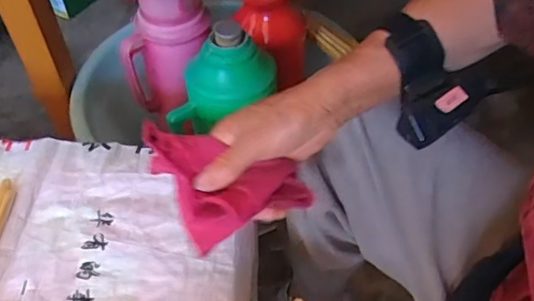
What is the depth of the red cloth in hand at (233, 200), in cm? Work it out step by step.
Endpoints: (145, 120), (207, 253)
True size ≈ 11.2 cm
Apparent size = sqrt((207 - 145)^2 + (253 - 120)^2) = 147 px
Focal length ≈ 530 px
Distance = focal length * true size / apparent size = 530 * 11.2 / 147 = 40.4 cm
